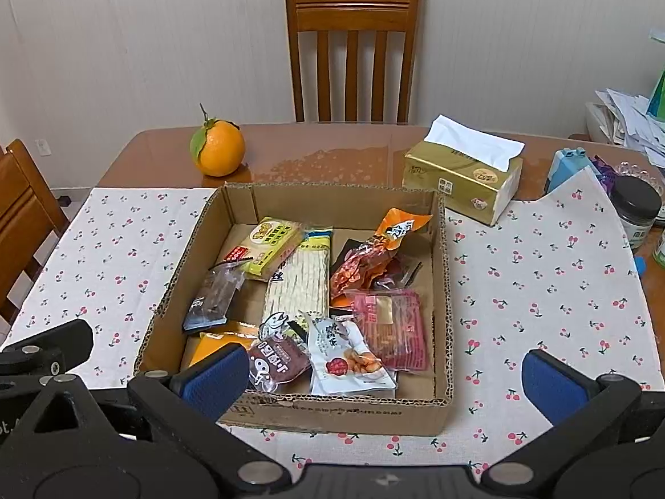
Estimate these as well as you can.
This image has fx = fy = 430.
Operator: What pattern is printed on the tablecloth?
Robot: It has small red cherries with green stems and leaves scattered over a white background.
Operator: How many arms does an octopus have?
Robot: Eight arms
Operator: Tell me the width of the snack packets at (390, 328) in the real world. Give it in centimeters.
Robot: 5.6
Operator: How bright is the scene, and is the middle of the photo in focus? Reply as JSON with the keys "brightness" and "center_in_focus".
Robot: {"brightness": "well lit", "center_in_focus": true}
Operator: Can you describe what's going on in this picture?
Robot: A dark gripper with blue pads reaches toward an open box of assorted packaged foods on a dining table. A piece of fruit with a leaf and a pack of tissues sit nearby, and wooden chairs stand around the table against a pale wall.
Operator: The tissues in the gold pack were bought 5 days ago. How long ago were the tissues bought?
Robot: 5 days ago
